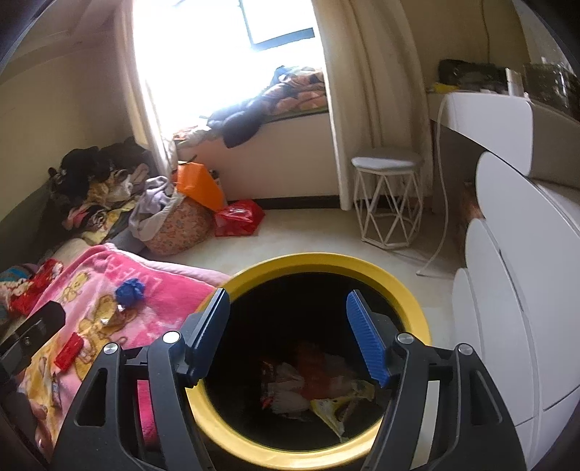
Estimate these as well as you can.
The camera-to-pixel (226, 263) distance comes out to 1.253 metres.
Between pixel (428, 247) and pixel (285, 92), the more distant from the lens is pixel (285, 92).
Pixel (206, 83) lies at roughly 1.825 metres from the camera.
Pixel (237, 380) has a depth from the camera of 0.272 metres.
